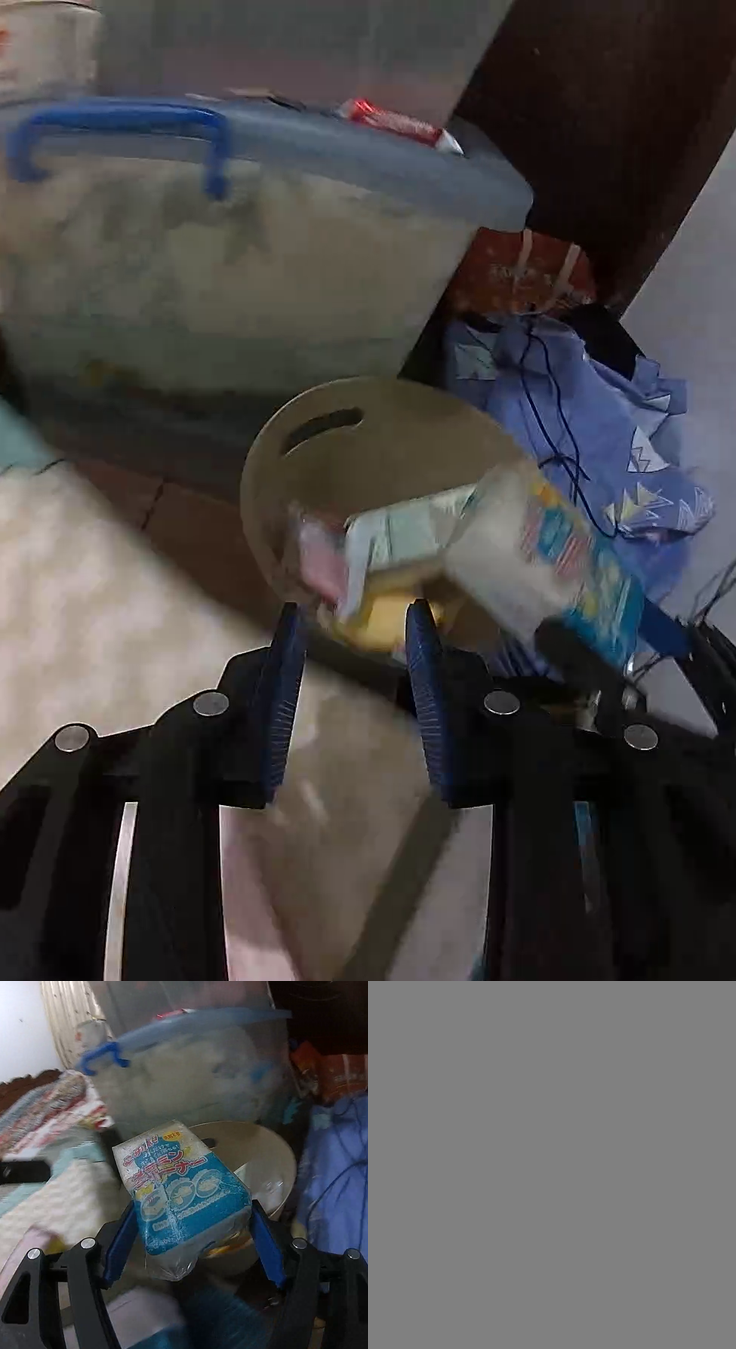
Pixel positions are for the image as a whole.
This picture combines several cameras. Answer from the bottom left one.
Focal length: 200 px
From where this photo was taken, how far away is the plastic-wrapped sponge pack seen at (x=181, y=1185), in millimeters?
Roughly 110 mm.
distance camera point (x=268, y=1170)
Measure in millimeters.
Roughly 234 mm.
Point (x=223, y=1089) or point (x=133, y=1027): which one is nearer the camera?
Point (x=223, y=1089).
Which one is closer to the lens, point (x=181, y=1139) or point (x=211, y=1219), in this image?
Point (x=211, y=1219).
